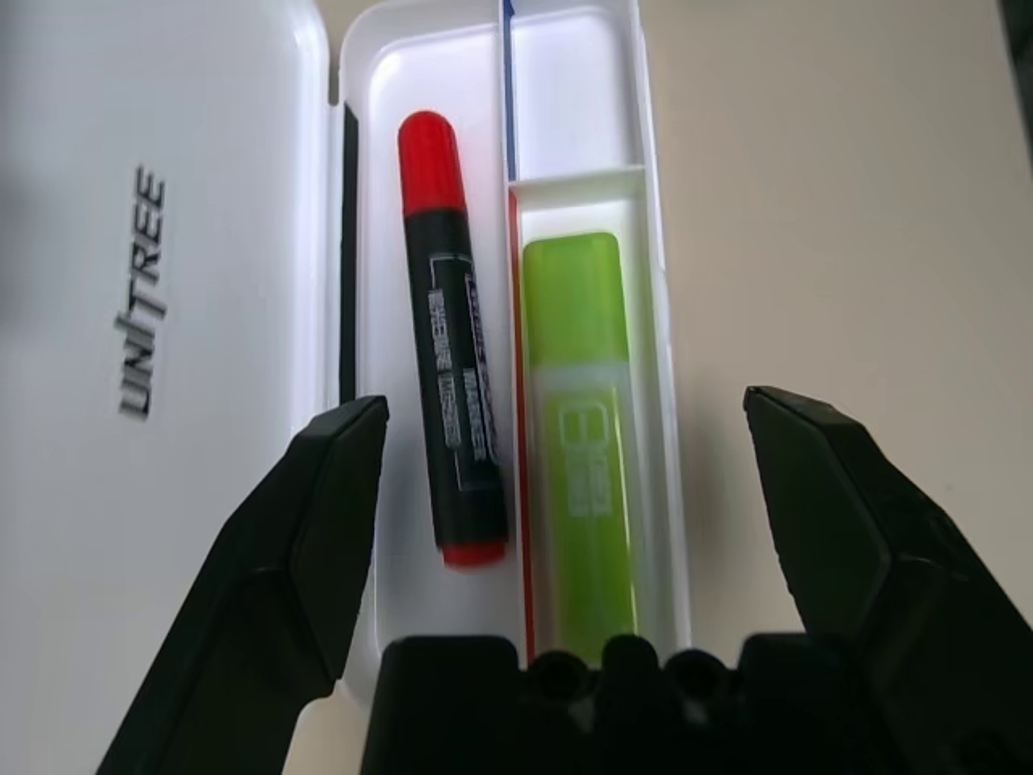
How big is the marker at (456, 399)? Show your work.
True span ≈ 12.3 cm
Edge pixels: (427, 111), (474, 565)
Span in the image = √((474 - 427)² + (565 - 111)²) = 456 px
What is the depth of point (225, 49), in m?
0.154
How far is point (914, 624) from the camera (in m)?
0.076
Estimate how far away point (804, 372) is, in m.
0.161
